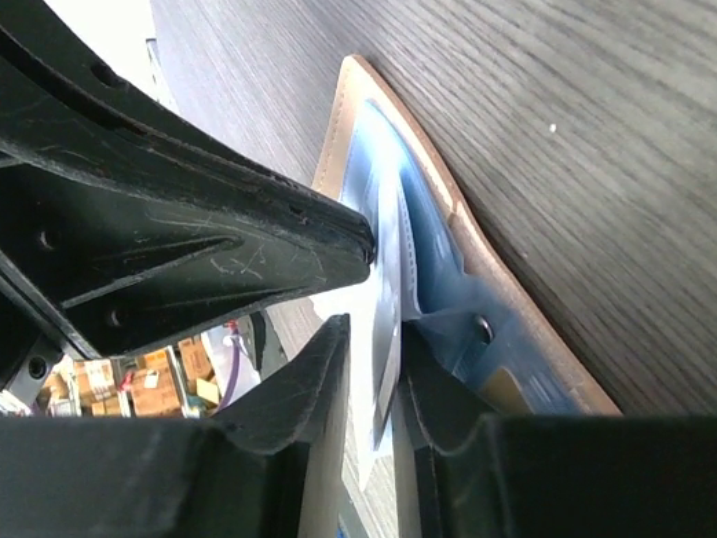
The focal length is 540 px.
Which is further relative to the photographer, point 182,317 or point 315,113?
point 315,113

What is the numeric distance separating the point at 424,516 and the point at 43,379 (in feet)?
0.408

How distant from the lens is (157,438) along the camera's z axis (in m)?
0.035

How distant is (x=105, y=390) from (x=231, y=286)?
444.9 centimetres

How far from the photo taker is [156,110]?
0.137m

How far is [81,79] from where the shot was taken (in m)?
0.127

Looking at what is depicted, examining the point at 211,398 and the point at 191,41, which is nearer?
the point at 191,41

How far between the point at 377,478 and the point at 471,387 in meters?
0.129

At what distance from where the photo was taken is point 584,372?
9.4 cm

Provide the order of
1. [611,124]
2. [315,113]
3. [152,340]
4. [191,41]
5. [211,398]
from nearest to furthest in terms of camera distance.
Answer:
[611,124]
[152,340]
[315,113]
[191,41]
[211,398]

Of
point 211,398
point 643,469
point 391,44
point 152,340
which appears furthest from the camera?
point 211,398

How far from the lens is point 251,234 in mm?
137

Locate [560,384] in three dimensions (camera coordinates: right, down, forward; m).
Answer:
(0.037, 0.021, 0.098)

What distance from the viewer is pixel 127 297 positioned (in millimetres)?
155

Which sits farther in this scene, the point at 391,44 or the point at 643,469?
the point at 391,44

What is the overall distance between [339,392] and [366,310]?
0.047m

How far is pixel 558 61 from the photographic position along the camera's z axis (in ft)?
0.268

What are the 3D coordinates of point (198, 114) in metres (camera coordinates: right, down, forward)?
(-0.123, -0.119, 0.417)

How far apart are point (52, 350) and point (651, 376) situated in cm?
14.4

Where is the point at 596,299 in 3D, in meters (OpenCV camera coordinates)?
(0.039, 0.005, 0.087)

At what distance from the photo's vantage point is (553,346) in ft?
0.325

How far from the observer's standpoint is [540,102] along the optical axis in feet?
0.287

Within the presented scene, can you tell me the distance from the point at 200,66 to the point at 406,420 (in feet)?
1.099
